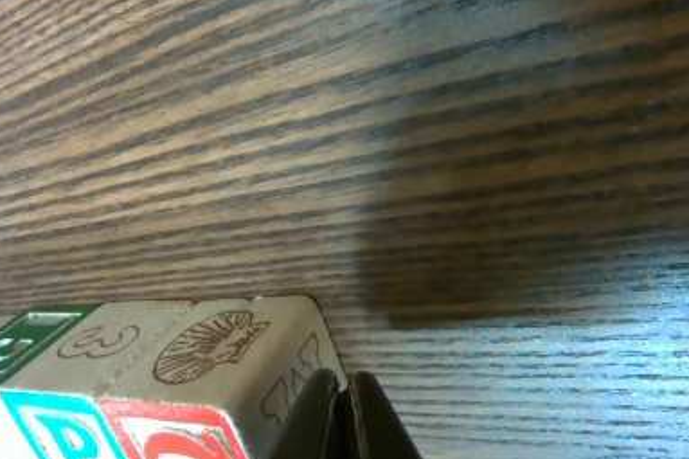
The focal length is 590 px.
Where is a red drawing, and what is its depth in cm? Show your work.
Pixel: (211, 344)
Edge pixels: (156, 367), (264, 322)
Apparent size = √((264 − 156)² + (367 − 322)²) = 117 px
True size ≈ 2.0 cm
Depth = focal length × true size ÷ apparent size = 590 × 2.0 ÷ 117 = 10.1 cm
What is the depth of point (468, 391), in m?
0.104
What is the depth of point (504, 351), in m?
0.098
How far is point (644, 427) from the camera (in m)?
0.092
